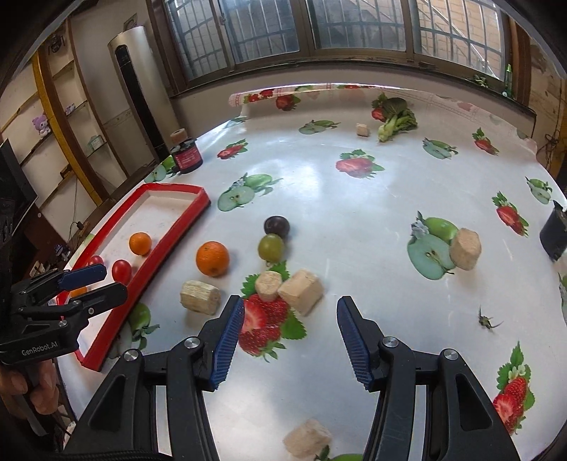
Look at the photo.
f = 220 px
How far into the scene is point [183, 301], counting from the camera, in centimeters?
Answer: about 18.4 cm
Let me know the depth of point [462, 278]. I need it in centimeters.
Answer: about 16.5 cm
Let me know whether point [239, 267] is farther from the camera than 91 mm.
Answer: yes
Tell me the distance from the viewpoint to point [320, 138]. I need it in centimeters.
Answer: about 39.2 cm
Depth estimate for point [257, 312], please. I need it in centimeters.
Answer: about 18.8 cm
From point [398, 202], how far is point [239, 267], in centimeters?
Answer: about 20.5 cm
